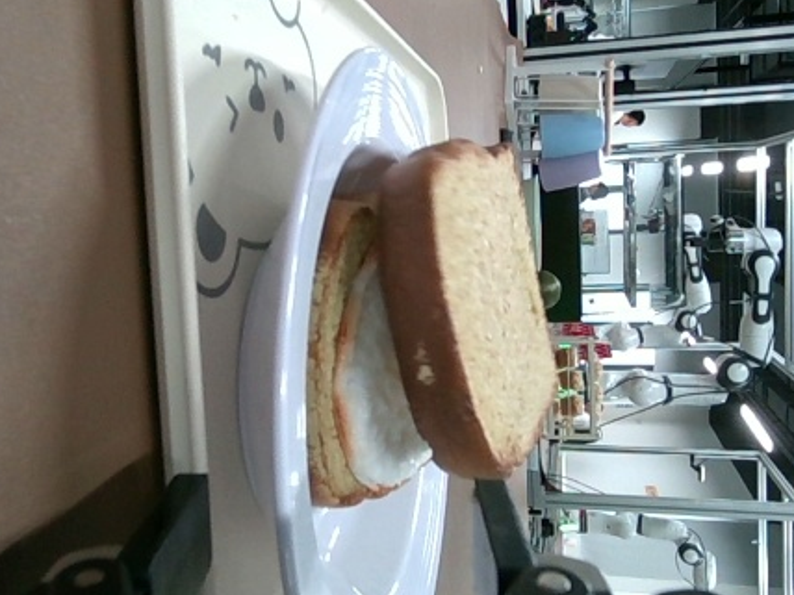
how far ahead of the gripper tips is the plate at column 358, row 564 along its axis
7 cm.
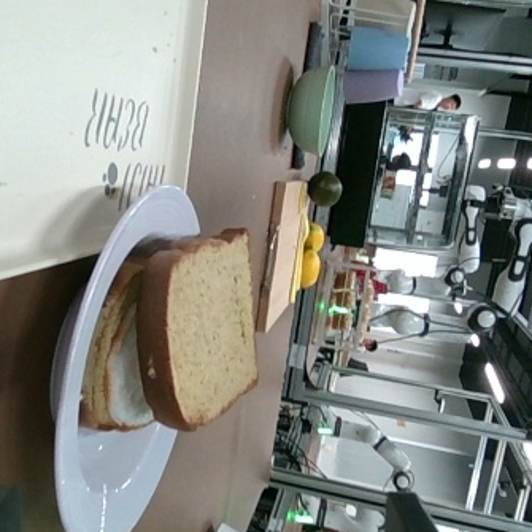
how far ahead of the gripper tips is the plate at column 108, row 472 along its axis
21 cm.
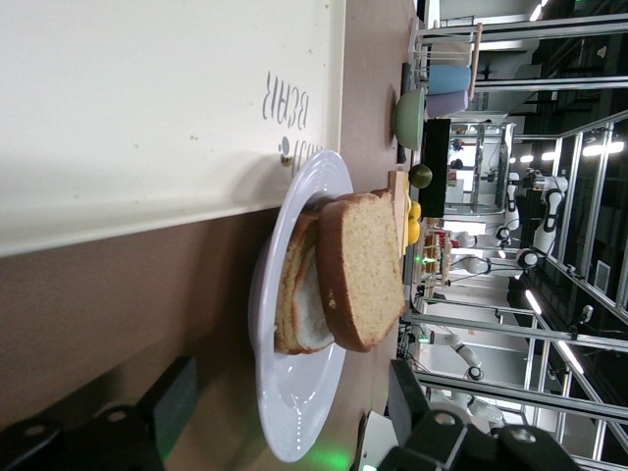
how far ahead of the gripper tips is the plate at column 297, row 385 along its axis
12 cm.
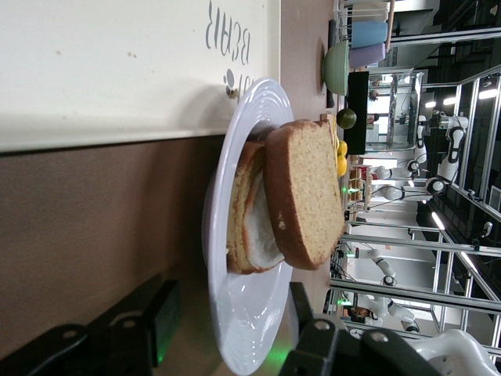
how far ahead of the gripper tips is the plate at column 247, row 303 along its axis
7 cm.
